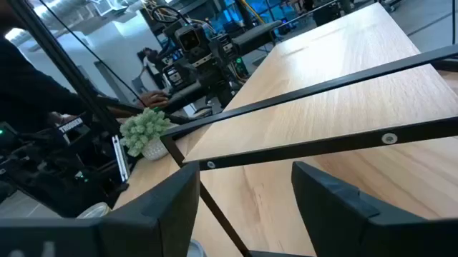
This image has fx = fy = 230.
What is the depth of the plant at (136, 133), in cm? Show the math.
Physical size: about 14.1 cm
Endpoints: (123, 145), (162, 112)
Size in the image = sqrt((162 - 123)^2 + (145 - 112)^2) = 51 px
Depth = focal length * physical size / size in the image = 230 * 14.1 / 51 = 63.6 cm
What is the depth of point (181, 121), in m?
0.741
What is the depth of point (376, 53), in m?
0.221
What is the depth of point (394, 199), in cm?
24.9
